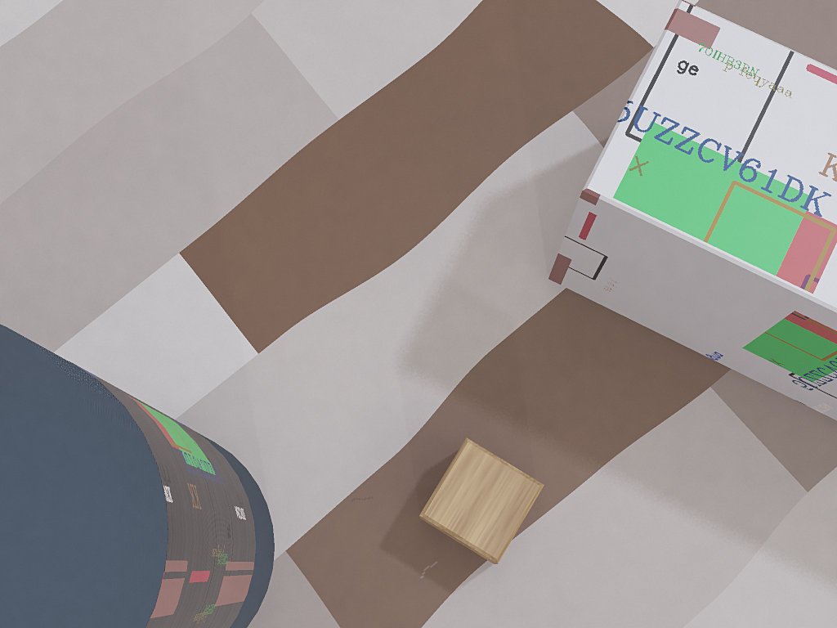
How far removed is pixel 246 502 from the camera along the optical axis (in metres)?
0.329

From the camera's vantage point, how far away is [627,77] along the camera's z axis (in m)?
0.400

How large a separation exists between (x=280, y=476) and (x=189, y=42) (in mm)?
149

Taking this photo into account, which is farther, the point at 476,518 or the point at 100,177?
the point at 100,177

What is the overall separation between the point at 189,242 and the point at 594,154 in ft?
0.444

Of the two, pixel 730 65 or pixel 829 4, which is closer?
pixel 730 65

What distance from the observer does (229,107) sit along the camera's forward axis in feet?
1.313

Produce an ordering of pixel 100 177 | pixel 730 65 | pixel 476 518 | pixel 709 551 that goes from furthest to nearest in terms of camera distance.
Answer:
pixel 100 177 > pixel 709 551 > pixel 476 518 > pixel 730 65

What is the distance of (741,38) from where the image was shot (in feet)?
0.989

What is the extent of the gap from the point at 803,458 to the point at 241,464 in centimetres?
17.4

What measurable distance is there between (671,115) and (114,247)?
0.618 feet

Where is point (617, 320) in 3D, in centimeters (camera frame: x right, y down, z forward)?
(6.3, 0.2, 38.4)

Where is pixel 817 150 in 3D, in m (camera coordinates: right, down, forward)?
(0.098, -0.040, 0.295)

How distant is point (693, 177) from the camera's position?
29.4 centimetres

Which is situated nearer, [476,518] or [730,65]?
[730,65]

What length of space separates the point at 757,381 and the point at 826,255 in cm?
9.5

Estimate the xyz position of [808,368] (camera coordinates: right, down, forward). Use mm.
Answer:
(110, 15, 339)

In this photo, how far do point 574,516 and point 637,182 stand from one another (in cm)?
12.2

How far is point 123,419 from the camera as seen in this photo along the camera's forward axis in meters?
0.218

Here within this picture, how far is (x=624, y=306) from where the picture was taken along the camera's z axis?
14.66 inches

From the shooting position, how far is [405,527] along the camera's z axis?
371 millimetres

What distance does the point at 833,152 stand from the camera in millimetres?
295

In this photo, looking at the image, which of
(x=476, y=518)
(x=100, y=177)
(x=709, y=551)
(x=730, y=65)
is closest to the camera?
(x=730, y=65)
